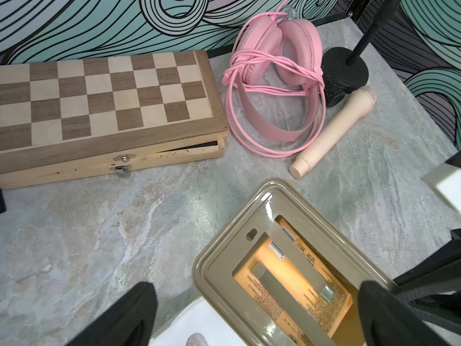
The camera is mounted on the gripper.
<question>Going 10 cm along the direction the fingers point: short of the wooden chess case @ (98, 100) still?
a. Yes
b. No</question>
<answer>a. Yes</answer>
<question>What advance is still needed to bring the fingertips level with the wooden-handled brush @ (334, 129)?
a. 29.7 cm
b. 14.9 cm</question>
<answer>a. 29.7 cm</answer>
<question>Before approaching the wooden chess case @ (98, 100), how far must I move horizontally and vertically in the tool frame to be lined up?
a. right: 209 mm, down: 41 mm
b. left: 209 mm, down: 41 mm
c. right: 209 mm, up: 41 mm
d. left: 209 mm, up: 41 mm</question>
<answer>d. left: 209 mm, up: 41 mm</answer>
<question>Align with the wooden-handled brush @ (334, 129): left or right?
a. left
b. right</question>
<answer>b. right</answer>
